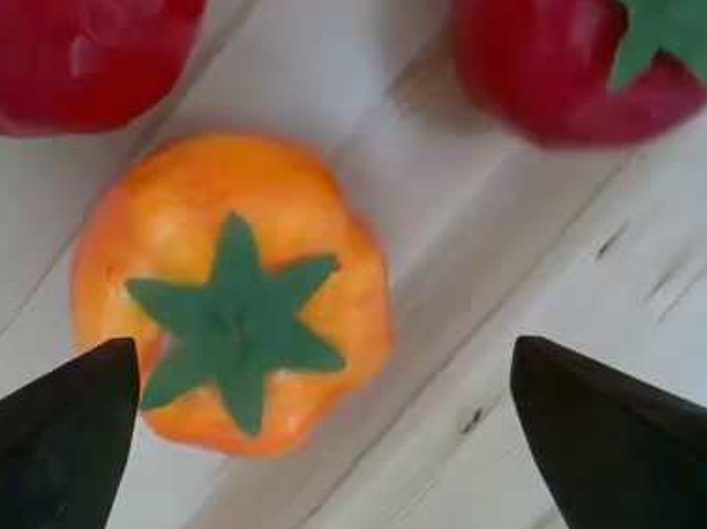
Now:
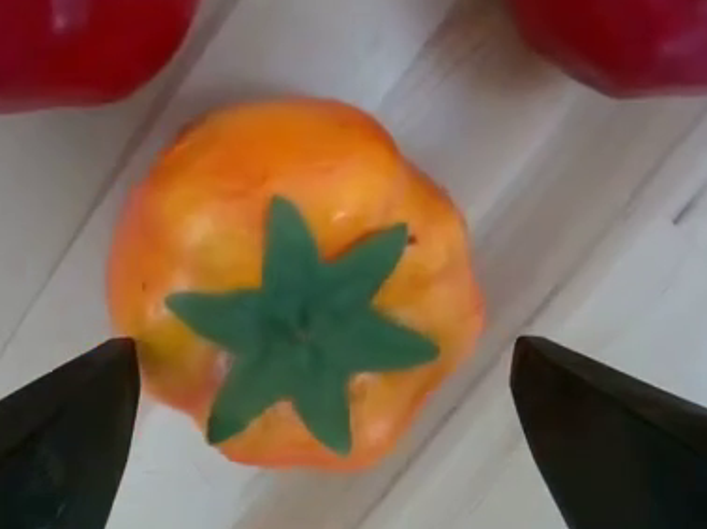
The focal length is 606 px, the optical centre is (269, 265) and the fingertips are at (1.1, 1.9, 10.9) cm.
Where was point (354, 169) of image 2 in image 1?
[299, 199]
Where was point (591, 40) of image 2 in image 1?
[518, 105]
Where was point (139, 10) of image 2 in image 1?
[140, 63]
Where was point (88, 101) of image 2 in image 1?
[91, 131]
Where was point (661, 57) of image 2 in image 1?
[572, 125]
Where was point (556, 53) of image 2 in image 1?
[492, 111]
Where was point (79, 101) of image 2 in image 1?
[83, 130]
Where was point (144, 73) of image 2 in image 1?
[138, 110]
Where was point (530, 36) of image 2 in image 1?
[471, 94]
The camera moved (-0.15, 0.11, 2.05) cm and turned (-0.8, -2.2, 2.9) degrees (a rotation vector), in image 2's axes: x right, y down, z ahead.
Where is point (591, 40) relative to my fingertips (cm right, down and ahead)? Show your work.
Same point in image 1: (518, 105)
Lens distortion: small
Corrected for the turn = (518, 105) rotated by (0.8, 2.2, -2.9) degrees = (538, 80)
Parallax in x = 538 − 591 = -53 px
Pixels from centre = 538 − 269 = 269 px
Depth = (focal length × move right − pixels from centre × move ahead) / parallax = (606 × (-0.15) − 269 × 2.05) / (-53) = (-90.9 − 551.45) / (-53) = -642.35 / (-53) = 12.1 cm
Right of the camera = (x − centre x) × depth / focal length = (591 − 269) × 12.1 / 606 = 6.4 cm
Down from the camera = (y − centre y) × depth / focal length = (40 − 265) × 12.1 / 606 = -4.5 cm
From the fingertips = (right, down, depth) − fingertips = (6.4, -4.5, 12.1) − (1.1, 1.9, 10.9) = (5.3, -6.4, 1.2) cm
If I closed now, would that point be between the fingertips? no
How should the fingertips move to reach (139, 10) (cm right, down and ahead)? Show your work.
Same point in image 1: (140, 63)
Lens distortion: small
Corrected for the turn = (140, 63) rotated by (0.8, 2.2, -2.9) degrees = (153, 61)
Parallax in y = 61 − 10 = 51 px
Pixels from centre = 61 − 265 = -204 px
Depth = (focal length × move down − pixels from centre × move ahead) / parallax = (606 × 0.11 − (-204) × 2.05) / 51 = (66.66 − (-418.2)) / 51 = 484.86 / 51 = 9.5 cm
Right of the camera = (x − centre x) × depth / focal length = (139 − 269) × 9.5 / 606 = -2.0 cm
Down from the camera = (y − centre y) × depth / focal length = (10 − 265) × 9.5 / 606 = -4.0 cm
From the fingertips = (right, down, depth) − fingertips = (-2.0, -4.0, 9.5) − (1.1, 1.9, 10.9) = (-3.1, -5.9, -1.4) cm
If I closed now, would that point be between the fingertips? no
